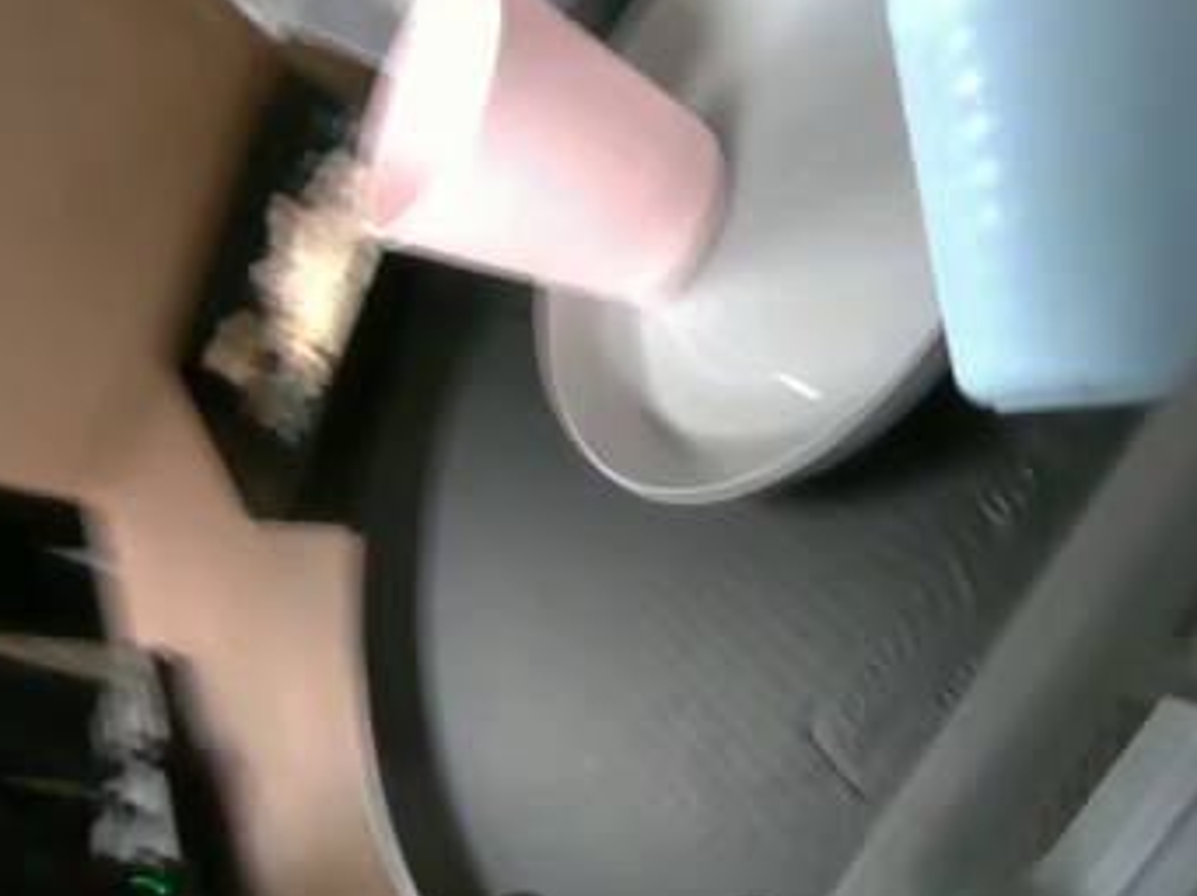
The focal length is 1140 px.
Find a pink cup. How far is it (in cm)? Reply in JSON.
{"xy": [544, 166], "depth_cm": 28.5}
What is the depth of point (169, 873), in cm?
51.9
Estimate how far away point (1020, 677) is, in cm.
11.6
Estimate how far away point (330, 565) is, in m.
0.516
